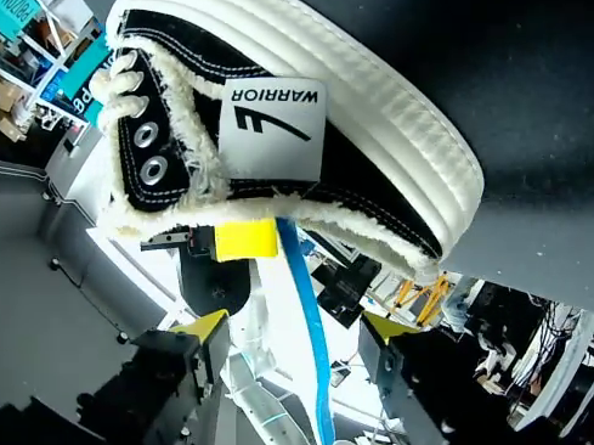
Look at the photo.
### please estimate depth for the shoe seen at (346, 150)
80 millimeters.

### What's the depth to the spot at pixel (205, 7)?
70 millimeters.

### Tell me how far into the scene the spot at pixel (249, 28) sits, measured from the camera.
72 millimeters.

### I'd like to know the distance between the shoe seen at (346, 150) and the spot at pixel (300, 55).
37 millimeters.

### From the camera's point of view, which is nearer: the spot at pixel (401, 37) or the spot at pixel (459, 212)?
The spot at pixel (401, 37).

